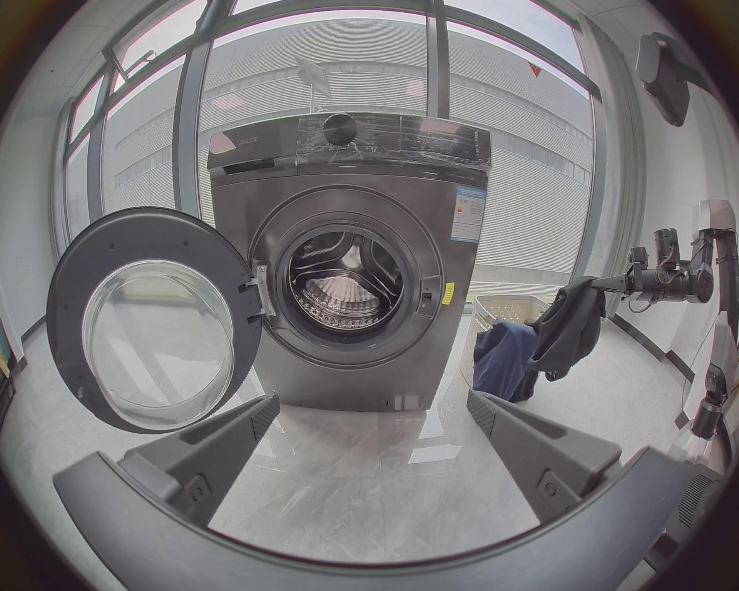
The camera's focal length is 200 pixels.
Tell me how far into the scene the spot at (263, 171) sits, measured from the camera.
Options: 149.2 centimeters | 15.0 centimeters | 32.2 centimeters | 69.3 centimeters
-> 32.2 centimeters
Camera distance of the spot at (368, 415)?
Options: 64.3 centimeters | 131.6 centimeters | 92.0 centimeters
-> 64.3 centimeters
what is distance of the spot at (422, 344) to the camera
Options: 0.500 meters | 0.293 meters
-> 0.500 meters
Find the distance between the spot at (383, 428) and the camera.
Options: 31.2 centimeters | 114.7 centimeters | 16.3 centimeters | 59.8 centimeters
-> 59.8 centimeters
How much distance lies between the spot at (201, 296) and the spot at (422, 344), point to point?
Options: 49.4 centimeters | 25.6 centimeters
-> 49.4 centimeters
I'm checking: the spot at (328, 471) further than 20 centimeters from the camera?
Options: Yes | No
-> Yes
